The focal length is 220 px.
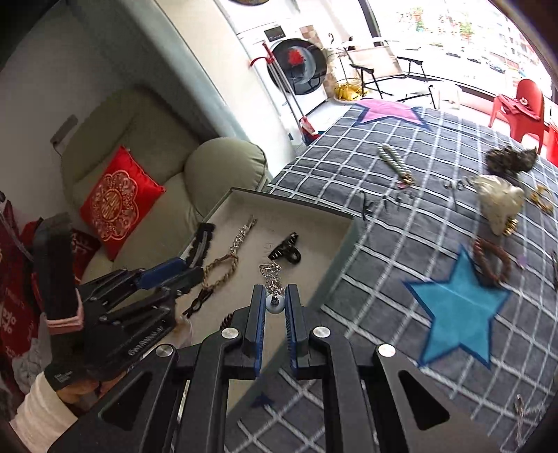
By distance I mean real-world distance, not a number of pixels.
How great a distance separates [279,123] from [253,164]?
760 mm

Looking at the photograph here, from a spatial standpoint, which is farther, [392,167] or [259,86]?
[259,86]

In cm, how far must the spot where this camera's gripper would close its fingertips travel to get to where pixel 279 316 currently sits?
9.9

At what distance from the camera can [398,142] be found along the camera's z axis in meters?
0.29

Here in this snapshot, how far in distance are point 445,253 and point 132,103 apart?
1272 mm

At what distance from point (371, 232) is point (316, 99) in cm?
182.9

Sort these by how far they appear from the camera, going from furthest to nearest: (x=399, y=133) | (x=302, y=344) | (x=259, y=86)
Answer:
(x=259, y=86)
(x=399, y=133)
(x=302, y=344)

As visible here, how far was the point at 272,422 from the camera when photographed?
15.3 centimetres

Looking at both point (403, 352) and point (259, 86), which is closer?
point (403, 352)

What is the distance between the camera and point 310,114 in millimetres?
1609

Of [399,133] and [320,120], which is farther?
[320,120]

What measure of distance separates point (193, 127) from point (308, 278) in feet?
3.20

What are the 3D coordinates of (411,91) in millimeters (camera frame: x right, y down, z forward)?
(883, -934, 909)

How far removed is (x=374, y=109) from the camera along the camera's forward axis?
1.223 feet

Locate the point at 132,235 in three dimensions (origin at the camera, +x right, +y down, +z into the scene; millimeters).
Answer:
(-549, -10, 709)

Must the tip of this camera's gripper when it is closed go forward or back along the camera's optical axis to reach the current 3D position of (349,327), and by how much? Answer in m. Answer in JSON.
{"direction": "forward", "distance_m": 0.053}

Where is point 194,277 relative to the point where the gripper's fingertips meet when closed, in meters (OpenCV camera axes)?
(-0.078, 0.002, 0.070)

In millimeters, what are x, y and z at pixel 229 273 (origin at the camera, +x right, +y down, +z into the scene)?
(-57, 46, 274)

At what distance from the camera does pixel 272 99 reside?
1.06 metres

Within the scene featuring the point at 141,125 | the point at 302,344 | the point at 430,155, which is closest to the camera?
the point at 302,344

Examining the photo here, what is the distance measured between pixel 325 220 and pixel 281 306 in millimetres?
141

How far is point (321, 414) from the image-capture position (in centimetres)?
14.4

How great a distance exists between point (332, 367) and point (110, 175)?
41.96 inches

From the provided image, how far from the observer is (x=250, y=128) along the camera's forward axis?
38.25 inches

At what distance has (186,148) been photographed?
91.7 cm

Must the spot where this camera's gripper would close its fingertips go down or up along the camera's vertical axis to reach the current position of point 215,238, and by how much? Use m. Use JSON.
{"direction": "up", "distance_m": 0.036}

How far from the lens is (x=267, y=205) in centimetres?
29.5
